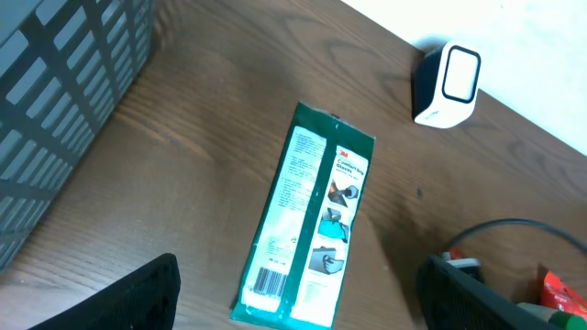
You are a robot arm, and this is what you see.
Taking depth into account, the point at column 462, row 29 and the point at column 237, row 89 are 39 cm apart.
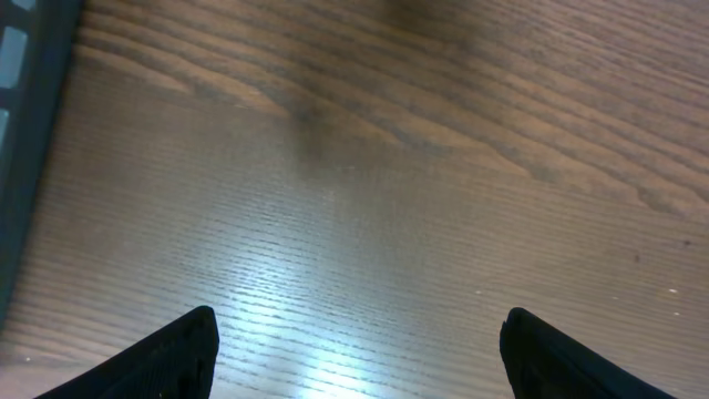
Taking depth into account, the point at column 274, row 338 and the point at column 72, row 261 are 13 cm apart.
